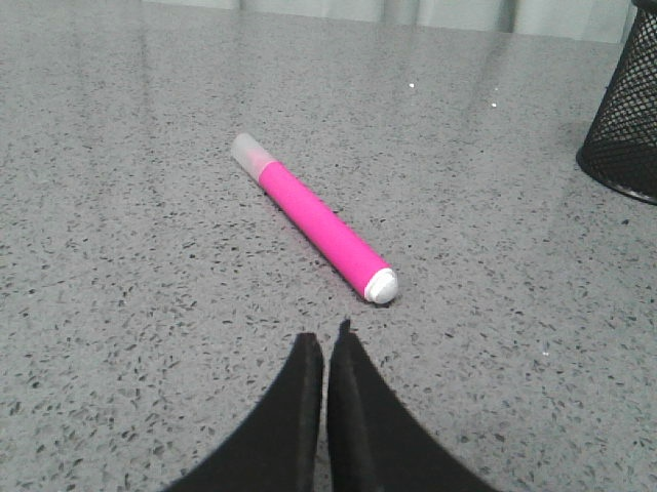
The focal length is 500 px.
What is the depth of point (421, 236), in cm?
23.8
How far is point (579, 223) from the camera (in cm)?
25.8
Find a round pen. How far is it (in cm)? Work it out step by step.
Pixel: (313, 218)
Endpoints: (301, 231), (326, 206)
Apparent size = √((326 - 301)² + (231 - 206)²) = 35 px
Actual size ≈ 1.6 cm
Depth = focal length · actual size / apparent size = 500 · 1.6 / 35 = 22.9 cm
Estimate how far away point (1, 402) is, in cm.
15.2
